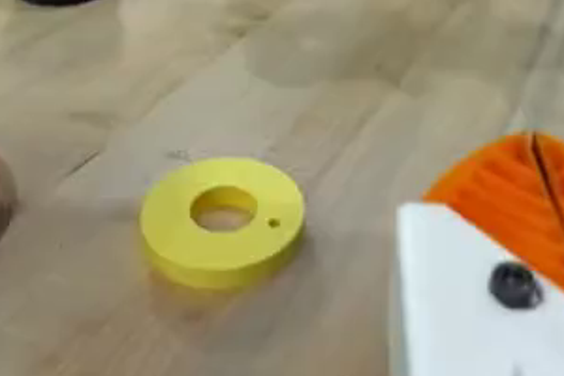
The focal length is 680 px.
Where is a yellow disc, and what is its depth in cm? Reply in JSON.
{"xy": [209, 260], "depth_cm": 34.5}
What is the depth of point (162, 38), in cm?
54.8
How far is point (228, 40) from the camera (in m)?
0.553
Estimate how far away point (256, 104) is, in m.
0.485
